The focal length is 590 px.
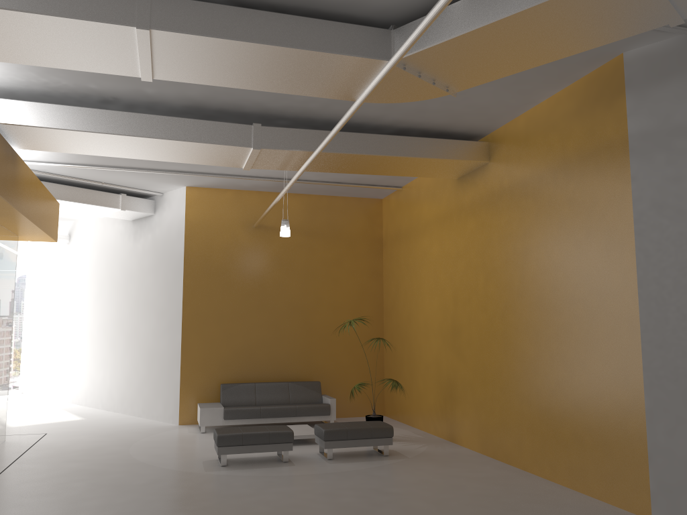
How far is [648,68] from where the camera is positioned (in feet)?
19.0

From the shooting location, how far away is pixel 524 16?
4.53m

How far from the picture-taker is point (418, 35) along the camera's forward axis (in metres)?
4.11

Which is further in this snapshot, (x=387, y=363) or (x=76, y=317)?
(x=76, y=317)

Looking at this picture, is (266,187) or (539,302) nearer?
(539,302)

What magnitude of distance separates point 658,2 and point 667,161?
1.79 m

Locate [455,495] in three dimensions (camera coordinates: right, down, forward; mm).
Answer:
(1184, 2512, 6267)

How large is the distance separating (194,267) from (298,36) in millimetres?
7090

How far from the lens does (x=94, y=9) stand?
4.60 meters

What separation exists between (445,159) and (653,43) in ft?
9.88

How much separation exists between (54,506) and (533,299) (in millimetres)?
5739

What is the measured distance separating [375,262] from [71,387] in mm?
8043

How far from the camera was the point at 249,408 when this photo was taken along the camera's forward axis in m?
10.3

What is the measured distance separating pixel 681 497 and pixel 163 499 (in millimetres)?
4961

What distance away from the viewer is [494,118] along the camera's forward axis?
783 cm

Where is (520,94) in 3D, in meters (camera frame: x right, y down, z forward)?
(2.10, -1.93, 7.03)

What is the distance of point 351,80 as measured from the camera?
18.7 feet

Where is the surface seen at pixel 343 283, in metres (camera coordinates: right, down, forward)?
(-0.01, 0.53, 12.17)

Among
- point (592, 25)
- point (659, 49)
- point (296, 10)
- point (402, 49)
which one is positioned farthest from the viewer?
point (659, 49)

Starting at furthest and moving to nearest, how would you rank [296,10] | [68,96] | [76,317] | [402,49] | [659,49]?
[76,317] > [68,96] > [659,49] > [296,10] > [402,49]

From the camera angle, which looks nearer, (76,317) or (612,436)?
(612,436)

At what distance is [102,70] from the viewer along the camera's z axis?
5.46 m

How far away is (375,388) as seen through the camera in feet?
39.7
